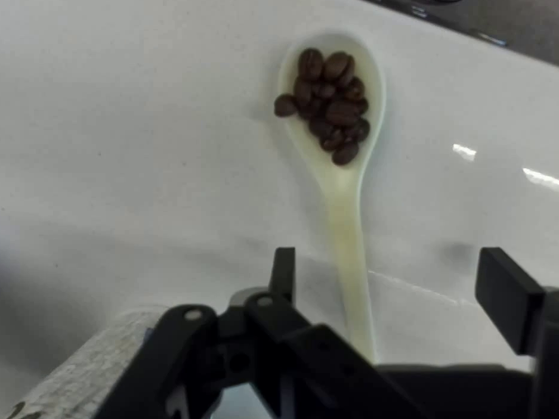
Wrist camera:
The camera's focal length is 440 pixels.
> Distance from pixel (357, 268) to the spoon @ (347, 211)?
~2.6 cm.
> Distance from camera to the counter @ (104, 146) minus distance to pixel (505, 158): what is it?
~2.4 cm.
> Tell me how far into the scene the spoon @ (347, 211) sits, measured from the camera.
~16.4 cm.
